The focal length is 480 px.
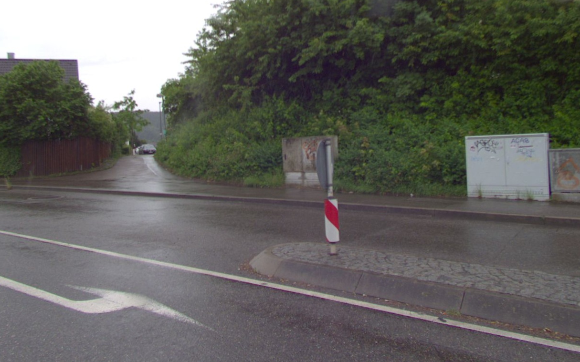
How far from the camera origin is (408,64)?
53.5ft

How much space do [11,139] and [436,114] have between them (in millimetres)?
18520

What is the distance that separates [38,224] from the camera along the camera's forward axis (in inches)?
378

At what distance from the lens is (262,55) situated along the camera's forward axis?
58.2ft

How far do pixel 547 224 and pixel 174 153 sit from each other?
16377 mm

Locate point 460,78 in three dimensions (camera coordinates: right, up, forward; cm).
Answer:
(540, 317, 1531)

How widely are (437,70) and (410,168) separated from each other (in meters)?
4.32

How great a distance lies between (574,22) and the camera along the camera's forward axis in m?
13.4

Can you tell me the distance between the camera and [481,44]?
48.4 ft

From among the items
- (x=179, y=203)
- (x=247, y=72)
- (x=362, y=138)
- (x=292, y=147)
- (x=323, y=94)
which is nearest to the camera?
(x=179, y=203)

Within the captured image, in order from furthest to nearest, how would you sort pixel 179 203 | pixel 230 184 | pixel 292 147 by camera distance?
pixel 230 184 → pixel 292 147 → pixel 179 203

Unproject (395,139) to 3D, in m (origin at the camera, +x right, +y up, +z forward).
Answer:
(3.14, 1.22, 14.47)

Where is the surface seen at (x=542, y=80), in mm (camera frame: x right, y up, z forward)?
(7485, 2921, 14514)

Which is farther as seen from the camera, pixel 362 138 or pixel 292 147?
pixel 292 147

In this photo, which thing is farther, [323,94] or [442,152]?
[323,94]

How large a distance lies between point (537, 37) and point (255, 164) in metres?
9.32

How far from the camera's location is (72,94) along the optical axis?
21816 mm

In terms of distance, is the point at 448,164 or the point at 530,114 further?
the point at 530,114

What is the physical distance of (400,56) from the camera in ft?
50.5

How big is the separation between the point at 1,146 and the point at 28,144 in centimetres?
136

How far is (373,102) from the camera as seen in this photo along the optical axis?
1613cm

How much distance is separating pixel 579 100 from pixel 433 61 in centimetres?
416

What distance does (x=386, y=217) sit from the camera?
1064 cm
